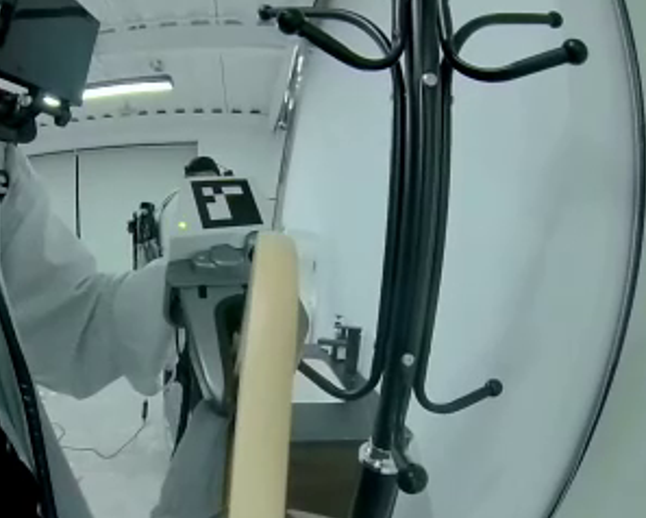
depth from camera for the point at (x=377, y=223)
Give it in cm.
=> roughly 132.9 cm
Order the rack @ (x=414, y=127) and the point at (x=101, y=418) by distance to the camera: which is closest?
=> the rack @ (x=414, y=127)
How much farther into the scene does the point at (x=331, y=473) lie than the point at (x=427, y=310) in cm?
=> roughly 41.1 cm
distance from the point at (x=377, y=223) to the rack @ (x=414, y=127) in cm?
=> roughly 103.3 cm
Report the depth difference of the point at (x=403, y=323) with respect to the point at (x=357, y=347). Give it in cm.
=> roughly -83.6 cm
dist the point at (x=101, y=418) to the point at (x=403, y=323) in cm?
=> roughly 226.8 cm
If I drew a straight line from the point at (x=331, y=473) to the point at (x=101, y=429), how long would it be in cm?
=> roughly 174.2 cm
